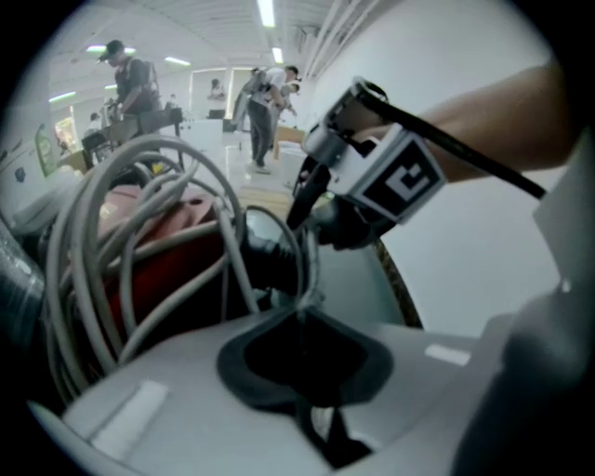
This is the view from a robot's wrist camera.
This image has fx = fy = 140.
Depth to pixel (392,250), please. (in centimeters) 65.9
in the picture how much farther away pixel (406,243) is than pixel (425,226)
(in centimeters) 8.8
Need depth of pixel (403,301) from the camera. (in centimeters) 53.3
